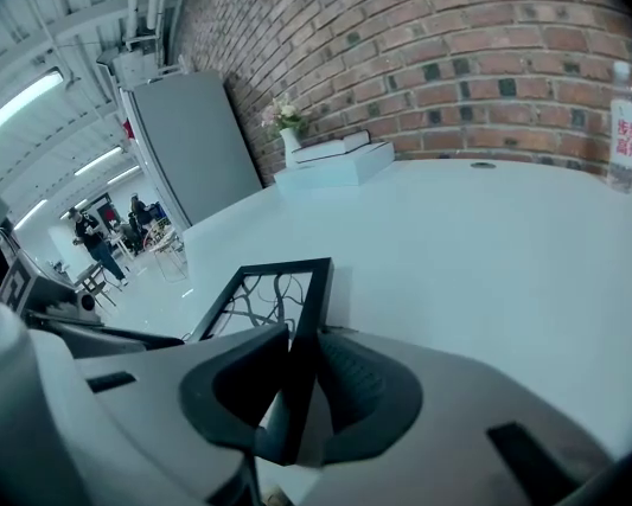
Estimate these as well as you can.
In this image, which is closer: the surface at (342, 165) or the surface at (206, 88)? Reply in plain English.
The surface at (342, 165), by the look of it.
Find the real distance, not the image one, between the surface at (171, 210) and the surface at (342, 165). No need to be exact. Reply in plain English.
Around 947 millimeters.
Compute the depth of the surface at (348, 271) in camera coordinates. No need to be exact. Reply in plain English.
Estimated at 180 millimeters.
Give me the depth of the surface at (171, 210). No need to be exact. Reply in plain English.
789 millimeters.
